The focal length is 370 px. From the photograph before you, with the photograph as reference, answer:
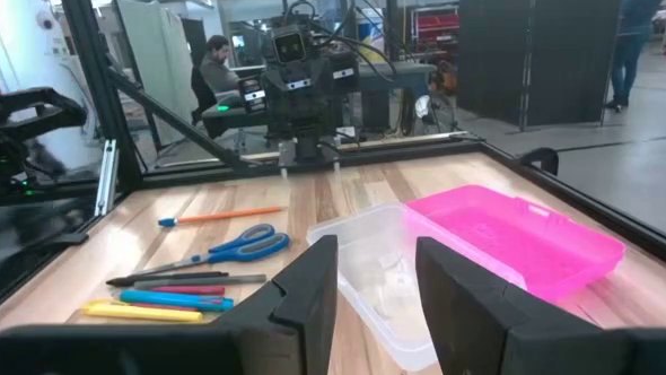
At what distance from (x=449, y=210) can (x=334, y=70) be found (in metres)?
0.275

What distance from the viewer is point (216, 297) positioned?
37.7 centimetres

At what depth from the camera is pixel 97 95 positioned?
672mm

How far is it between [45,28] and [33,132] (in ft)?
12.310

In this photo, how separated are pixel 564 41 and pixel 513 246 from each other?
3973 mm

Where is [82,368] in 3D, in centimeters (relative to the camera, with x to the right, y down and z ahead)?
(-2.5, 1.8, 3.7)

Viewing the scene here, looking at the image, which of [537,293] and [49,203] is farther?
[49,203]

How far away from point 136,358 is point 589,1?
4428 millimetres

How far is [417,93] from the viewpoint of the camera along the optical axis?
141.6cm

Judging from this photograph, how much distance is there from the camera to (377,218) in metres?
0.491

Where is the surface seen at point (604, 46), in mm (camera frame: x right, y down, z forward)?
(2616, -1353, 3418)

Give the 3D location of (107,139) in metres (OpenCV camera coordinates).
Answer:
(-0.426, -0.091, 0.702)

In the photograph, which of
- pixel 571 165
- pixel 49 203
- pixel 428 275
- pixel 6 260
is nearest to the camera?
pixel 428 275

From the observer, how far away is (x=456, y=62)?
4.501m

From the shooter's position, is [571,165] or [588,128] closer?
[571,165]

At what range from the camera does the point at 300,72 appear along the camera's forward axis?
57.9 cm

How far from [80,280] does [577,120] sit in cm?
443.8

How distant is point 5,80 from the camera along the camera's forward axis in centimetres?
331.3

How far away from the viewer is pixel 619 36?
3.475 m

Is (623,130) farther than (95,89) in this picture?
Yes

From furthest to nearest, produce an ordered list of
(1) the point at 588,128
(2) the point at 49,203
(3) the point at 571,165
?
(1) the point at 588,128, (3) the point at 571,165, (2) the point at 49,203

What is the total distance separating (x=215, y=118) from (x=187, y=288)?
0.837 metres

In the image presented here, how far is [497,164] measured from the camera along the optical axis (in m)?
0.689
